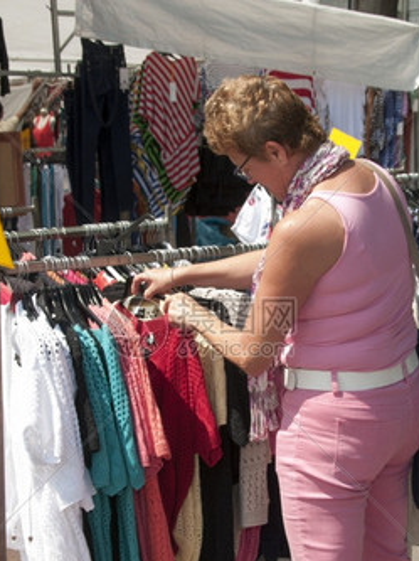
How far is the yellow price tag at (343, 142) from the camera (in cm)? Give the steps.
Edges: (329, 134), (360, 151)
Actual size ≈ 16.8 cm
Apparent size = √((360 - 329)² + (151 - 134)²) = 35 px
Focal length ≈ 870 px
Depth = focal length · actual size / apparent size = 870 · 16.8 / 35 = 417.6 cm
